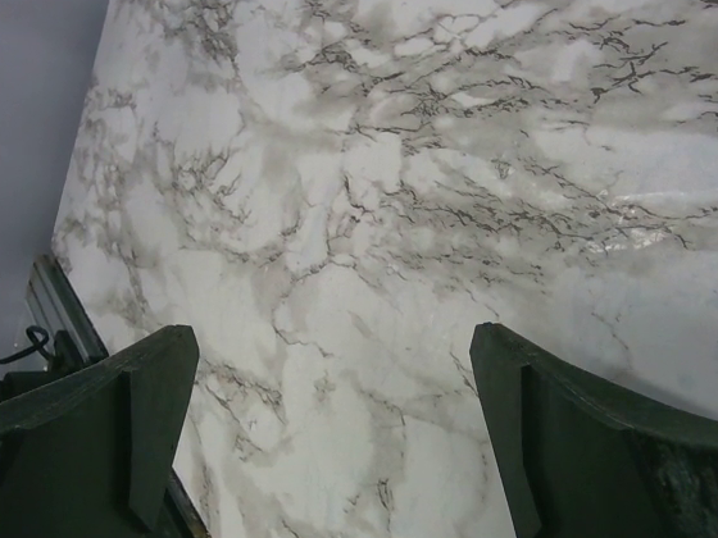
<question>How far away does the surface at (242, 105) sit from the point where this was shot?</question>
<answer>Estimated at 35.4 centimetres.</answer>
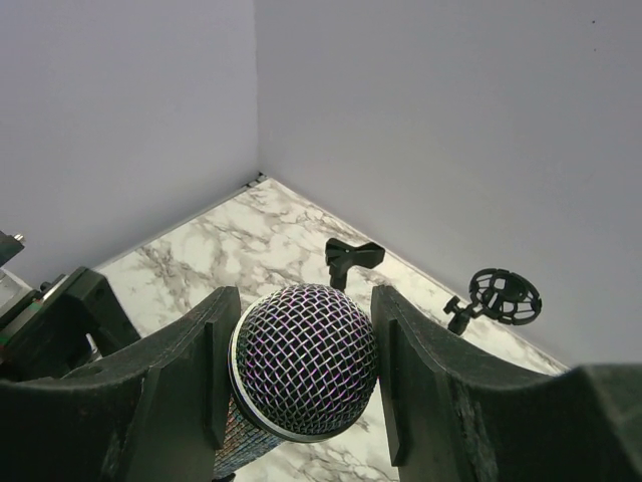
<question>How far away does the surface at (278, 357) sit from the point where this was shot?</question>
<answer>Estimated at 11.1 centimetres.</answer>
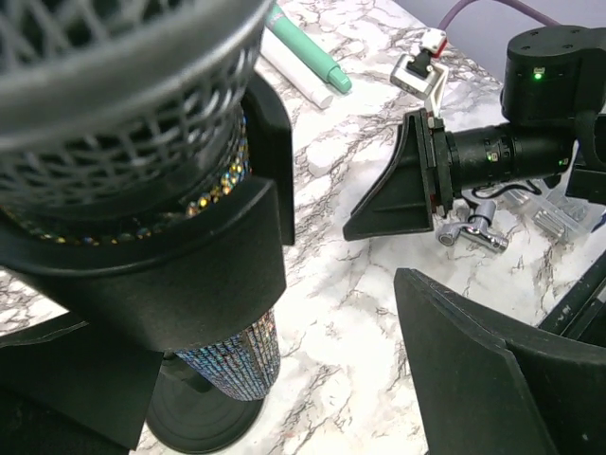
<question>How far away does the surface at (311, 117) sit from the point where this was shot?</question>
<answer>Estimated at 54.2 centimetres.</answer>
